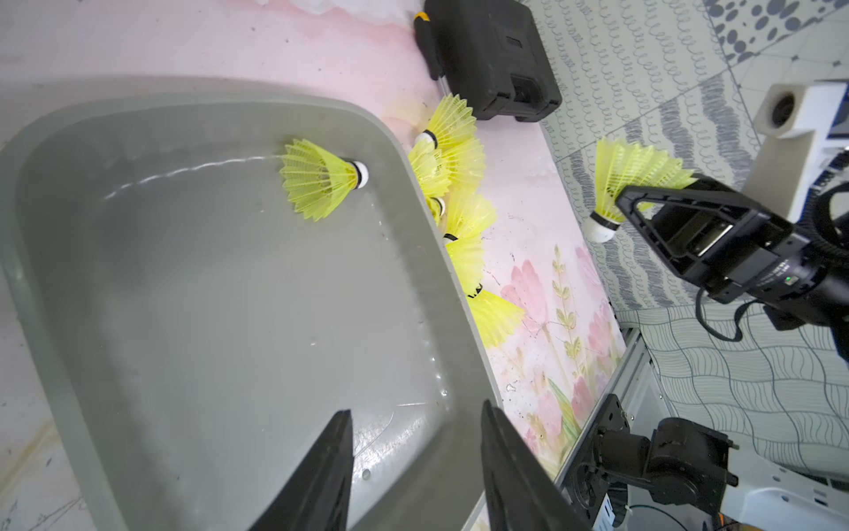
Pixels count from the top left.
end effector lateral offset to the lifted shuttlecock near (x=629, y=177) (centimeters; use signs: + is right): 17.1
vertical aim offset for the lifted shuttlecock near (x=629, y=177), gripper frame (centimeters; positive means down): -3.5
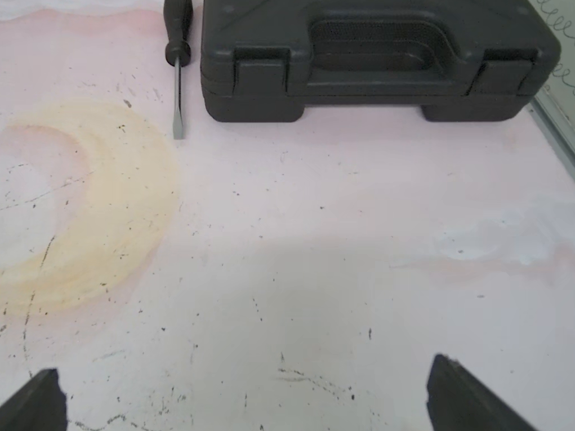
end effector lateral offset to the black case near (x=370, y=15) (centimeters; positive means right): 8.1
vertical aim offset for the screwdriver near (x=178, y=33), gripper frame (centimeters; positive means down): -4.3
